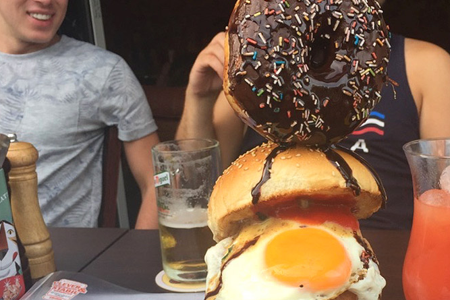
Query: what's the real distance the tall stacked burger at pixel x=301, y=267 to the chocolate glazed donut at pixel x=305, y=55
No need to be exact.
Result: Best guess: 12 cm.
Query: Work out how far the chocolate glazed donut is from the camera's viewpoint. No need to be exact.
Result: Close to 53 cm.
